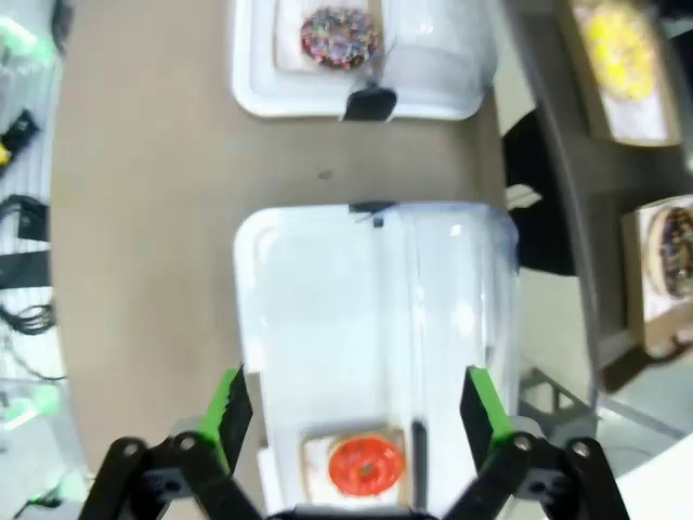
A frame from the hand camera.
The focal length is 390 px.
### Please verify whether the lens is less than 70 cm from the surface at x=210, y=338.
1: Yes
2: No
1

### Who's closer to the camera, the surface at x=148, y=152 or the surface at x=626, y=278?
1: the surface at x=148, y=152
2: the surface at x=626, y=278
2

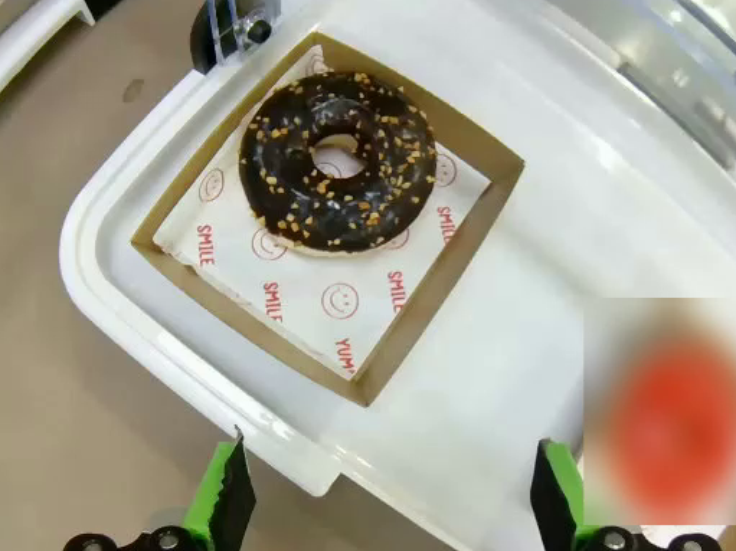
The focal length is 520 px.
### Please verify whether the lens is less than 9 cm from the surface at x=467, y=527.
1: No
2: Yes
1

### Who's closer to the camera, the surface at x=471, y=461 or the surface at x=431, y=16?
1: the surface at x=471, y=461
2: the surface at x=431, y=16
1

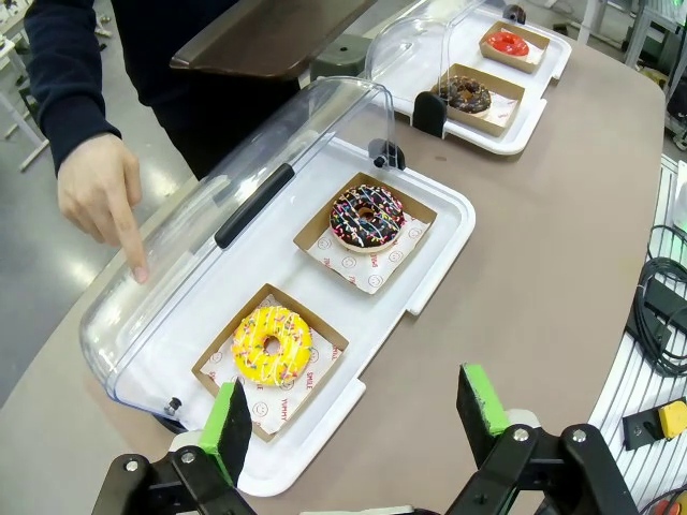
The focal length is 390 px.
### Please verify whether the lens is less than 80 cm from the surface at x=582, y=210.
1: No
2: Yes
2

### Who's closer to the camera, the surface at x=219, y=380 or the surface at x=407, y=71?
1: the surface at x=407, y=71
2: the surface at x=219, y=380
2

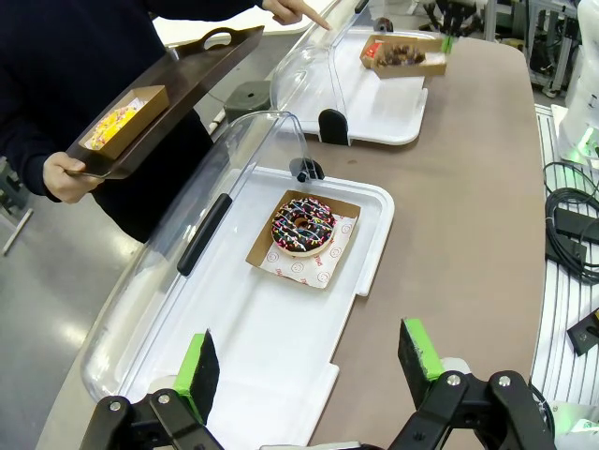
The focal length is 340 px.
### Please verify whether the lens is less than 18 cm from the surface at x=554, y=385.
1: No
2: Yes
1

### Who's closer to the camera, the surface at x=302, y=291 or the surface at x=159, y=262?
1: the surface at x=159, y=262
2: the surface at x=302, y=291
1

